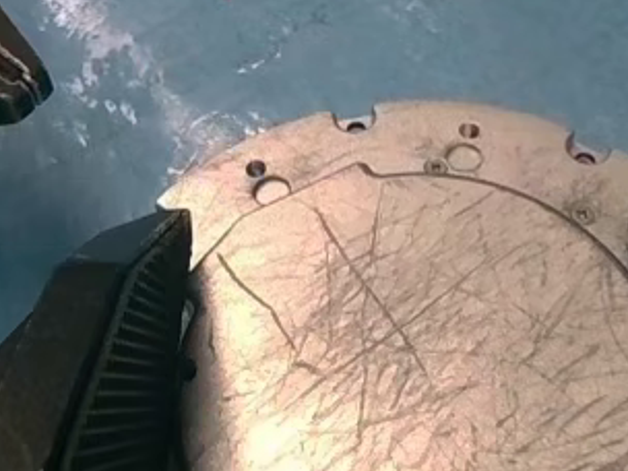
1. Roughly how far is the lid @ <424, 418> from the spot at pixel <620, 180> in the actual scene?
4.6 centimetres
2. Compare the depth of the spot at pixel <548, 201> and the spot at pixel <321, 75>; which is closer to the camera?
The spot at pixel <548, 201>
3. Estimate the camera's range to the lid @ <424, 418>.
9.1 centimetres
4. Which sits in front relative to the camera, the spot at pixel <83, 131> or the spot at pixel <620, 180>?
The spot at pixel <620, 180>
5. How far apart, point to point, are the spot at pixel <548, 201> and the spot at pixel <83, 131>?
11.3 centimetres
